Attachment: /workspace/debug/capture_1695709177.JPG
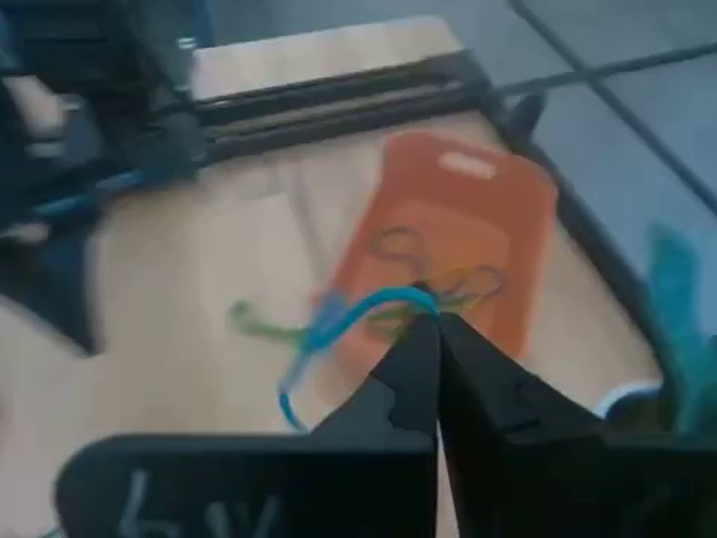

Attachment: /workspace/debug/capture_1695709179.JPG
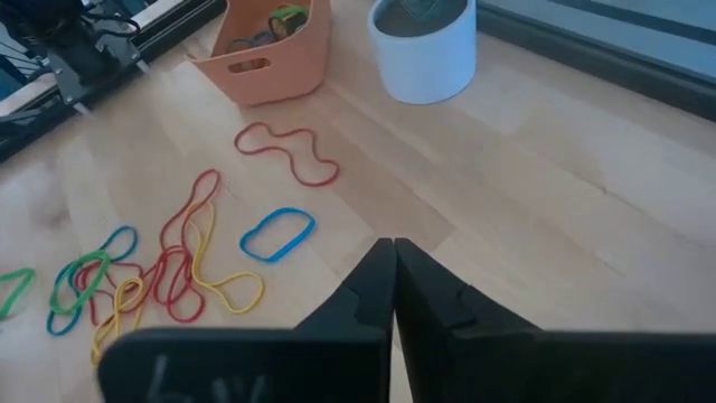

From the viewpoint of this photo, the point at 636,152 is 28 centimeters away.
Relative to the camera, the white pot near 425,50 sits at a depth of 30 centimeters.
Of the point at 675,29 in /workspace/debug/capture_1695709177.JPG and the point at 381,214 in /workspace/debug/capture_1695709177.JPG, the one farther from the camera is the point at 675,29 in /workspace/debug/capture_1695709177.JPG.
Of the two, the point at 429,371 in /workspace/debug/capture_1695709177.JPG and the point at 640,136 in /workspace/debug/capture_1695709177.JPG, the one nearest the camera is the point at 429,371 in /workspace/debug/capture_1695709177.JPG.
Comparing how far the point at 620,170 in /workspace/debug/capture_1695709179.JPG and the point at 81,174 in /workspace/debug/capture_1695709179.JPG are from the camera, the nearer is the point at 620,170 in /workspace/debug/capture_1695709179.JPG.
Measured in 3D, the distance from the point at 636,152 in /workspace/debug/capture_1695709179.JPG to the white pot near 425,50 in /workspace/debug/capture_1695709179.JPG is 18 centimeters.
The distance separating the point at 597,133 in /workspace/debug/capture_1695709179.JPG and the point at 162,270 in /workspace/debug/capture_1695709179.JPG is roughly 40 centimeters.
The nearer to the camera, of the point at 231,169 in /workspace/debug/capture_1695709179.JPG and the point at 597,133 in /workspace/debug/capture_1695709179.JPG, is the point at 597,133 in /workspace/debug/capture_1695709179.JPG.
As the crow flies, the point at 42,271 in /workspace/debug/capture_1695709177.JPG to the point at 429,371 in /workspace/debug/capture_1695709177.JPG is 23 centimeters.
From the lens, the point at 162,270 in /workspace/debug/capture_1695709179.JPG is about 33 centimeters away.
